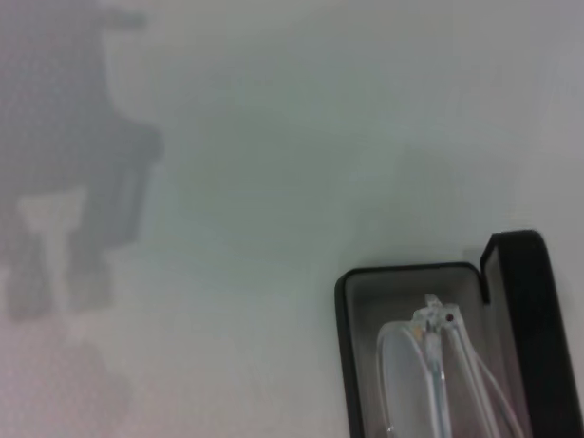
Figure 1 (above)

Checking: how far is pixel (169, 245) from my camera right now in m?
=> I'd estimate 0.269 m.
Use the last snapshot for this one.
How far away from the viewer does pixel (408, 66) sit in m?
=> Pixel (408, 66) sits about 0.326 m away.
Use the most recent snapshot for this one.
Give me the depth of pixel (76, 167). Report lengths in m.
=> Depth: 0.270 m.
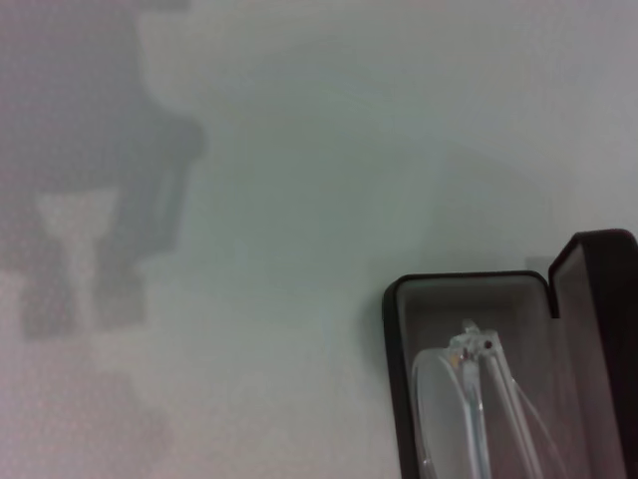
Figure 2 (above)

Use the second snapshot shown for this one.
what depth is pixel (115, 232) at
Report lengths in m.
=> That's 0.239 m.
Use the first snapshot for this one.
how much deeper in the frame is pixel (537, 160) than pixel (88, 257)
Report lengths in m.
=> Around 0.063 m deeper.
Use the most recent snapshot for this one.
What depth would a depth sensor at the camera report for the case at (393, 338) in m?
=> I'd say 0.242 m.
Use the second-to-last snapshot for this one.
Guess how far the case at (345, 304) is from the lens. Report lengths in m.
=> Roughly 0.263 m from the viewpoint.
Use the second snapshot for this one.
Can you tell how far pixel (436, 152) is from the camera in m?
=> Approximately 0.285 m.
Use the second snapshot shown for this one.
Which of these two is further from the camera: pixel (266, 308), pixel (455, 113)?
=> Pixel (455, 113), it's more distant.
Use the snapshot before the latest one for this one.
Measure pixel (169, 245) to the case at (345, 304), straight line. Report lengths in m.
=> Looks like 0.086 m.
